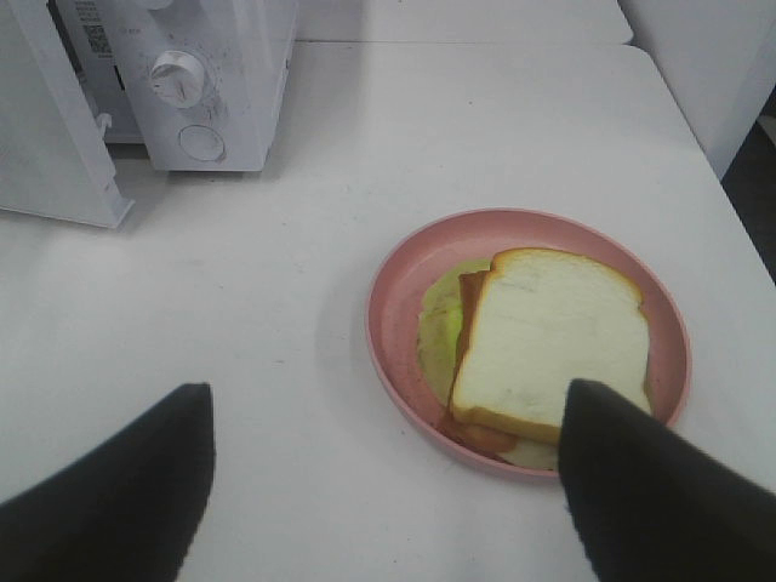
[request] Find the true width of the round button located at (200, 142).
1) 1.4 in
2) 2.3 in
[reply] 1
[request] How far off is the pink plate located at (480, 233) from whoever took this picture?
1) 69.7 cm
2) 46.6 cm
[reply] 2
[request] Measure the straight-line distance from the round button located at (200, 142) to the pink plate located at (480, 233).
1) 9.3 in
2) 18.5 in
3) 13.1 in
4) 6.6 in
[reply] 1
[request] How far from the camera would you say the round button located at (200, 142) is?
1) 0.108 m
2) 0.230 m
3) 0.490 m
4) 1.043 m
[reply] 3
